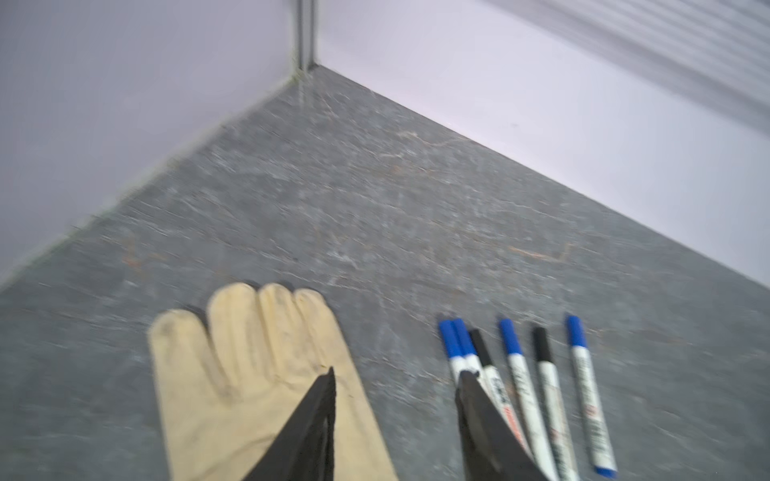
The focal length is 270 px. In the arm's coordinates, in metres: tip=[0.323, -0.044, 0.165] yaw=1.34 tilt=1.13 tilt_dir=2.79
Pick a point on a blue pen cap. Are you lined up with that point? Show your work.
Blue pen cap: at (445, 326)
Going straight down, the gripper lands at: (336, 428)
Offset right in the picture ≈ 0.098 m
Offset up in the picture ≈ 0.081 m
Picture right, in the arm's axes = (cos(yaw), sin(yaw)) = (cos(1.34), sin(1.34)) = (0.229, 0.973)
Picture up, in the arm's axes = (-sin(yaw), cos(yaw)) = (-0.973, 0.229)
Move = offset right × picture right + offset up × picture up = 0.098 × (0.229, 0.973) + 0.081 × (-0.973, 0.229) = (-0.056, 0.114) m
Target = tip + move = (0.323, -0.044) + (-0.056, 0.114) = (0.267, 0.070) m
Length of the move = √((-0.056)² + 0.114²) = 0.127 m
Lined up (within 0.02 m)? 0.127 ≥ 0.02, so no
